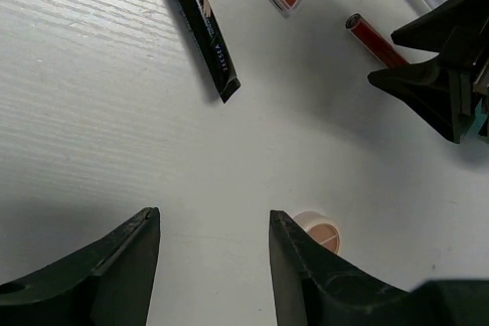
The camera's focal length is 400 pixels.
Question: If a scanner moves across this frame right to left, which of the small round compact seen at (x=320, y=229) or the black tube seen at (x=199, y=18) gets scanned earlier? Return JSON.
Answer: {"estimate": "the small round compact"}

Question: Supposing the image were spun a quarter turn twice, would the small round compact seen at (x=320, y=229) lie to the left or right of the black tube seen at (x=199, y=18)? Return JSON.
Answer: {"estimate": "left"}

